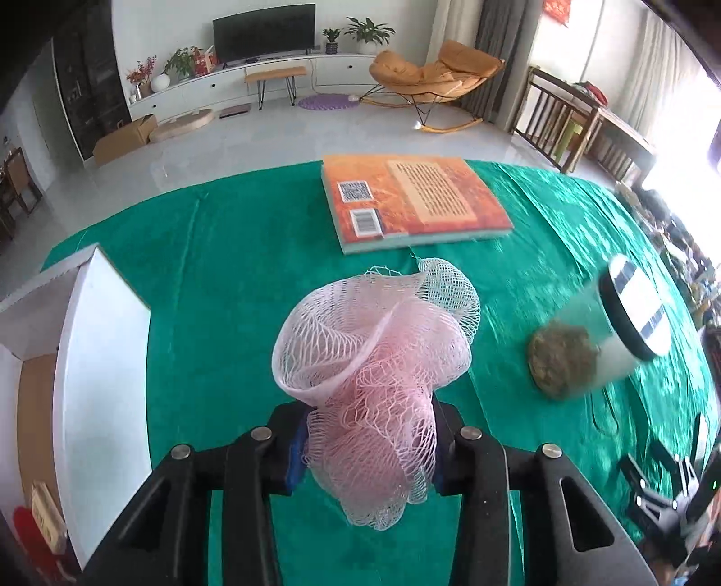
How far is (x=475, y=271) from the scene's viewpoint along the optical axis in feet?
0.89

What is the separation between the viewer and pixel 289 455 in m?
0.07

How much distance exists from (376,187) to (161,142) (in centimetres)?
243.5

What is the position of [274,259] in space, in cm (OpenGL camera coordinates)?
(-8.8, 4.9, -25.9)

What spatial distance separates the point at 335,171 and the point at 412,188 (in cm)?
9.2

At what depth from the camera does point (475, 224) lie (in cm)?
27.9

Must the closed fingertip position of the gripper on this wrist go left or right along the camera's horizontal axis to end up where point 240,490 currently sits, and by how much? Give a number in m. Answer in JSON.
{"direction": "left", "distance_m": 0.030}

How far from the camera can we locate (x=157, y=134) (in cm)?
148.2

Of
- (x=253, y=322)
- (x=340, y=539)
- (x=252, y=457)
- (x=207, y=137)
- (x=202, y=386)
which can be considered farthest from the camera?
(x=207, y=137)

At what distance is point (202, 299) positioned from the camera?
23.1 centimetres

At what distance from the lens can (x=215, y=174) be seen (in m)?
1.26

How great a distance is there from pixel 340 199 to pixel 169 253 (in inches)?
8.12

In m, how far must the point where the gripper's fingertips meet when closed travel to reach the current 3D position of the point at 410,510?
0.12

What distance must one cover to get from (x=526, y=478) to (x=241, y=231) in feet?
1.03

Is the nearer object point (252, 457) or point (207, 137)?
point (252, 457)

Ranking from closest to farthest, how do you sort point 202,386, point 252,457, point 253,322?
point 252,457 → point 202,386 → point 253,322

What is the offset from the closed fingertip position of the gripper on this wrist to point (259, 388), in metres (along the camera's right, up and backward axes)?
(-0.081, -0.025, -0.067)

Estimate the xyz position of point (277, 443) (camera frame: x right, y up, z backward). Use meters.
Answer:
(-0.026, -0.040, -0.073)

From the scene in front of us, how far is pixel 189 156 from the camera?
136.7 cm

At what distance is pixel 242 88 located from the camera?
164.2 centimetres

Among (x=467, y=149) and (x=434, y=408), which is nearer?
(x=434, y=408)

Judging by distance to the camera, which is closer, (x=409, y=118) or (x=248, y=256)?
(x=248, y=256)

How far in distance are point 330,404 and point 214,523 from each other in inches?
6.36

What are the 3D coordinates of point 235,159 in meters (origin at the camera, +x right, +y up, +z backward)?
(-0.760, 0.884, -1.330)

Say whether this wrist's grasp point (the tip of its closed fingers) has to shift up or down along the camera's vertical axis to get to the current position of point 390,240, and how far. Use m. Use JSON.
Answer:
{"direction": "up", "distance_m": 0.102}

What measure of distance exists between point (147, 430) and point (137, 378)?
0.149 ft

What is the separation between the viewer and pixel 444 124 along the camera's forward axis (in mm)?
1675
